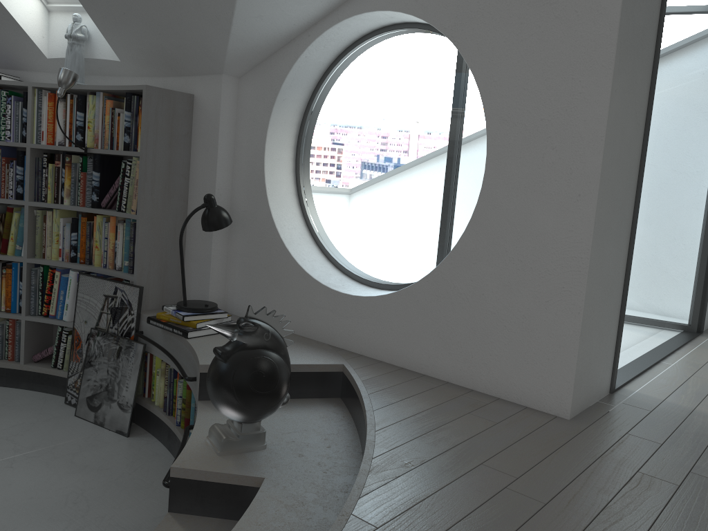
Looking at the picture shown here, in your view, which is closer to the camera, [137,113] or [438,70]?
[137,113]

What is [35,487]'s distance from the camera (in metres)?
2.95

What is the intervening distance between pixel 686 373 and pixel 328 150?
30507 mm

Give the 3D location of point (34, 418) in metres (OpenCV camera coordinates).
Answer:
(-1.94, 1.04, 3.73)

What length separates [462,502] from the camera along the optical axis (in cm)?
178

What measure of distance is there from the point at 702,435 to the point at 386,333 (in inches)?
56.5

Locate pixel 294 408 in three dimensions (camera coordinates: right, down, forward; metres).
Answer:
(-0.28, 0.75, 2.85)

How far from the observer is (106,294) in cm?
383

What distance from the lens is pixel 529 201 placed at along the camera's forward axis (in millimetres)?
2615

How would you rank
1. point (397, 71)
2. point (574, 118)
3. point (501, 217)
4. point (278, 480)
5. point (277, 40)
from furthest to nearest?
1. point (397, 71)
2. point (277, 40)
3. point (501, 217)
4. point (574, 118)
5. point (278, 480)

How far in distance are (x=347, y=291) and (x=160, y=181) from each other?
54.7 inches

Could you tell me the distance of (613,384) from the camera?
2.92 m

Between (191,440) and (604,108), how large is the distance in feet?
6.86

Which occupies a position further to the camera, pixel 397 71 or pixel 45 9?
pixel 397 71

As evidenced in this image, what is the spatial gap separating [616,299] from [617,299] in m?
0.01

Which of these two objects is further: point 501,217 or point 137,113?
point 137,113

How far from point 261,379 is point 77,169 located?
2468mm

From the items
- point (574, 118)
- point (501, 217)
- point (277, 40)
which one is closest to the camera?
point (574, 118)

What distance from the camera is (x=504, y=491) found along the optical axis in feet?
6.14

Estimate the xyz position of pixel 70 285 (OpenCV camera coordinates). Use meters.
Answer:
(-1.87, 0.26, 4.03)

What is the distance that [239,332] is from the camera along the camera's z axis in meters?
2.34

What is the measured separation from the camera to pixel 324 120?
32957mm

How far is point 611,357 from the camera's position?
9.45ft
